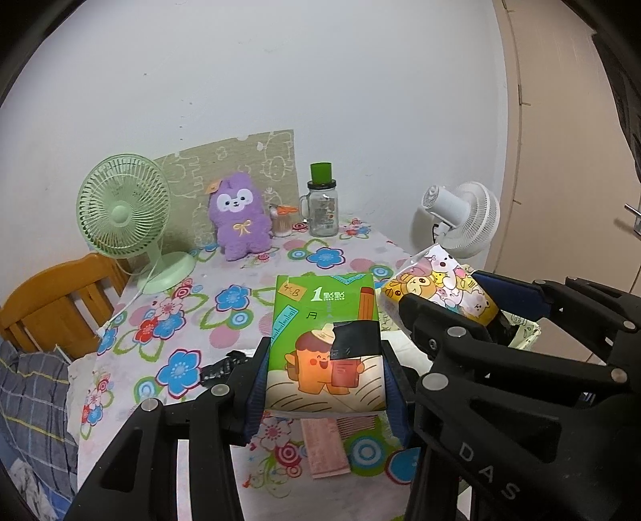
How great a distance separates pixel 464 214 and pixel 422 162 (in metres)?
0.250

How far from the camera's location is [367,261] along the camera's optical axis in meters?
0.529

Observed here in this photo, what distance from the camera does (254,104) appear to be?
0.512 meters

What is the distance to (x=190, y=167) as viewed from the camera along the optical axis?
53.6 cm

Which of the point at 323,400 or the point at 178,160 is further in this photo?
the point at 178,160

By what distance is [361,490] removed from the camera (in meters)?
0.179

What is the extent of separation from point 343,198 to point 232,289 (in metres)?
0.467

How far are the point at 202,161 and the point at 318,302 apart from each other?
622mm

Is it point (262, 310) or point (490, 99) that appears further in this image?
point (490, 99)

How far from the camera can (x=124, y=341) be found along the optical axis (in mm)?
354

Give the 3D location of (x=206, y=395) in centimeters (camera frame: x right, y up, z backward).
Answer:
(-3.9, -3.8, -6.9)

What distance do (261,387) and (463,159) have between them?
1.119 meters

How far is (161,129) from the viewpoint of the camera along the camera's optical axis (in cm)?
44.6

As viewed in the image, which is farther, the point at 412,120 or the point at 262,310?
the point at 412,120

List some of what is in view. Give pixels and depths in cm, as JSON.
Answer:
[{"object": "pink cloth", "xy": [325, 449], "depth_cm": 21.6}, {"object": "green tissue pack", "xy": [325, 321], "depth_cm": 11.2}, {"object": "yellow pack", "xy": [441, 285], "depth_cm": 12.6}]

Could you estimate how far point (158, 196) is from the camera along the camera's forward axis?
379 millimetres

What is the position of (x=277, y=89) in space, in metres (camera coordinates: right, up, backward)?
(-0.122, 0.512, -0.508)

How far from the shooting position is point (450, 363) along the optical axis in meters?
0.069
